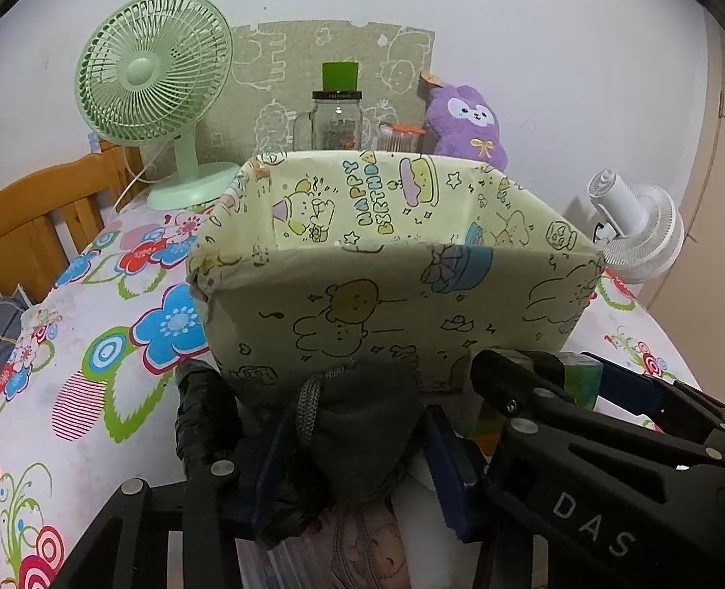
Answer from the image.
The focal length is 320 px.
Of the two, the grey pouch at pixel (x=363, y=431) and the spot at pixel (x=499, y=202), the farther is the spot at pixel (x=499, y=202).
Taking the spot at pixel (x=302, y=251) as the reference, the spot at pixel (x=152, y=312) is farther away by 11.6 cm.
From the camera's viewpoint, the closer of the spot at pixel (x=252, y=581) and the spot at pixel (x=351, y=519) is the spot at pixel (x=252, y=581).
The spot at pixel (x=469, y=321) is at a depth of 13.4 cm.
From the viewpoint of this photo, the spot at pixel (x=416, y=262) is 10.9 cm away.
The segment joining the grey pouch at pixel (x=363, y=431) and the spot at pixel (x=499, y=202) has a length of 19.7 cm.
